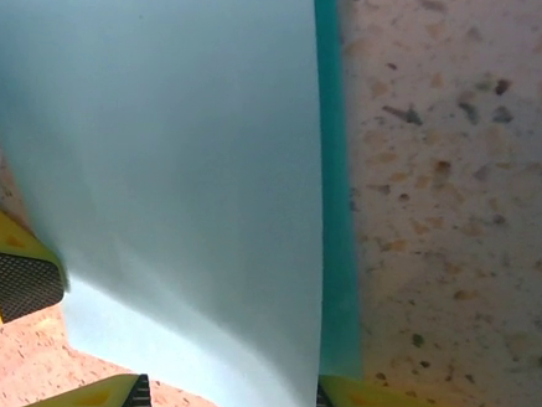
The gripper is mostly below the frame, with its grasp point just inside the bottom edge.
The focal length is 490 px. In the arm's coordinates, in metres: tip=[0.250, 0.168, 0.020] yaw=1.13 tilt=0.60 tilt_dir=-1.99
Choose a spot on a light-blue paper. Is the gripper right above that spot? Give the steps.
Light-blue paper: at (140, 47)
Going straight down, the gripper lands at: (262, 356)
Error right in the picture ≈ -0.028 m
Error up in the picture ≈ 0.061 m
Picture right, in the arm's axes = (cos(yaw), sin(yaw)) = (cos(1.13), sin(1.13)) = (0.427, 0.904)
Picture up, in the arm's axes = (-sin(yaw), cos(yaw)) = (-0.904, 0.427)
Move = error right × picture right + error up × picture up = -0.028 × (0.427, 0.904) + 0.061 × (-0.904, 0.427) = (-0.067, 0.001) m
Goal = tip + move = (0.250, 0.168) + (-0.067, 0.001) = (0.183, 0.169) m
Length of the move = √((-0.067)² + 0.001²) = 0.067 m
Lined up (within 0.02 m)? 0.067 ≥ 0.02, so no
